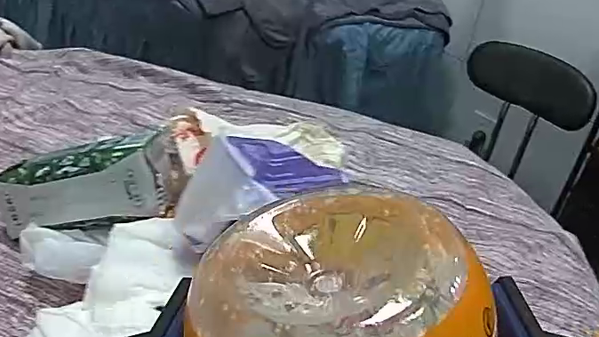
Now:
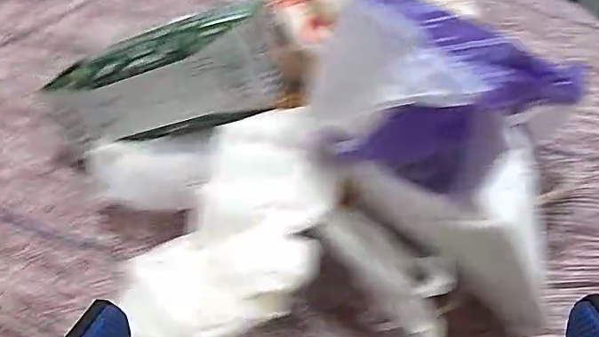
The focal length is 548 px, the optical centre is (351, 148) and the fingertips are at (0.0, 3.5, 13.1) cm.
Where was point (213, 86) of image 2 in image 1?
[117, 195]
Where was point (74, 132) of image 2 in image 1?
[11, 216]
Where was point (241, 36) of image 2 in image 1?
[142, 159]
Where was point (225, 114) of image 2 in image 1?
[122, 217]
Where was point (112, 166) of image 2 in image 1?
[36, 246]
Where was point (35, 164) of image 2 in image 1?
out of view
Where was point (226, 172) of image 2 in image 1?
[112, 258]
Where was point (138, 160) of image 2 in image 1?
[55, 244]
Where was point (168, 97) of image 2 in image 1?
[84, 199]
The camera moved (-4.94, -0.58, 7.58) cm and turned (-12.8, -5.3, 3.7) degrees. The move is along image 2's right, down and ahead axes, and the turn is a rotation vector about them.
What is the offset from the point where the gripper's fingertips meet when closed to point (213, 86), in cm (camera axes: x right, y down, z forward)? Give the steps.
Same point in image 1: (117, 195)
Lens distortion: too large to triangulate
Estimated depth ≈ 24.1 cm
Right of the camera ≈ -6.2 cm
Down from the camera ≈ -2.8 cm
Offset = (right, down, depth) − fingertips = (-6.2, -2.8, 24.1) − (0.0, 3.5, 13.1) = (-6.2, -6.3, 11.0) cm
Between the fingers? no
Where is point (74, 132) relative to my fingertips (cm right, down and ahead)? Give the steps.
Same point in image 1: (11, 216)
Lens distortion: too large to triangulate
Estimated depth ≈ 25.8 cm
Right of the camera ≈ -14.4 cm
Down from the camera ≈ -0.8 cm
Offset = (right, down, depth) − fingertips = (-14.4, -0.8, 25.8) − (0.0, 3.5, 13.1) = (-14.4, -4.3, 12.7) cm
Between the fingers? no
